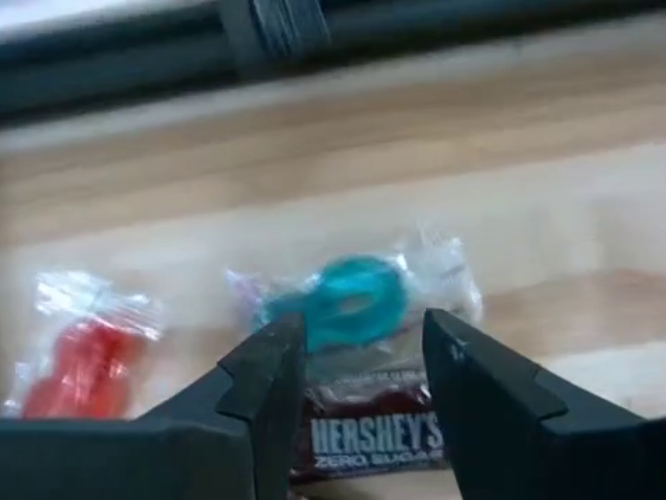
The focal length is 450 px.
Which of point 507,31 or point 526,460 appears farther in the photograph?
point 507,31

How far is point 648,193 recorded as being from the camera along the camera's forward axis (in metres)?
0.14

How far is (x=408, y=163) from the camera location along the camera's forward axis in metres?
0.14

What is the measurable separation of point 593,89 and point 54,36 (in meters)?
0.16

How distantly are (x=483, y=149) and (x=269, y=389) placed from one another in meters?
0.11

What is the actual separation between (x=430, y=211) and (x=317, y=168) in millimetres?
38

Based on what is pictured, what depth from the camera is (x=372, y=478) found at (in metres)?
0.13

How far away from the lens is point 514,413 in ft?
0.21

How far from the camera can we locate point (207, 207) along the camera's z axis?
14.3 cm

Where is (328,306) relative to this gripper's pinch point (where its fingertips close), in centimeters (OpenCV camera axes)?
(-1.1, -0.4, 1.8)

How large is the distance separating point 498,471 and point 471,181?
91 millimetres

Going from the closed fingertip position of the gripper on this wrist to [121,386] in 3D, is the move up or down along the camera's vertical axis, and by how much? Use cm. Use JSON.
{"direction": "down", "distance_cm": 2.2}

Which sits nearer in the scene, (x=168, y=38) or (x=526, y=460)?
(x=526, y=460)

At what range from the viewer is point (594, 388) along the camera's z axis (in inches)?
5.25

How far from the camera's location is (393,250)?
0.14m

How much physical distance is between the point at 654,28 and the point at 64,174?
195 millimetres

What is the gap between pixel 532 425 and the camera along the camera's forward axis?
0.06 metres

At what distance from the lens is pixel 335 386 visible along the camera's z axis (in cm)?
12.6

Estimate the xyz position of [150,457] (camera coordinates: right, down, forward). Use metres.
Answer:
(-0.014, 0.016, 0.035)

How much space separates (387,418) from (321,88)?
0.10 metres

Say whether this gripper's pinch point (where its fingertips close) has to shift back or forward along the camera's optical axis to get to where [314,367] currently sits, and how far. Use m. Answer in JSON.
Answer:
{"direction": "forward", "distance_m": 0.019}

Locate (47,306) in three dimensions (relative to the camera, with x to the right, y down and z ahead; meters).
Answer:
(-0.092, 0.018, 0.143)

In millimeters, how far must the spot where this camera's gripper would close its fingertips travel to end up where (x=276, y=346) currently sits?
34

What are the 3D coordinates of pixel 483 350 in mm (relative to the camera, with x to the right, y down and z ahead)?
(27, 18, 81)

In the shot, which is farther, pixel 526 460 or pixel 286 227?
pixel 286 227
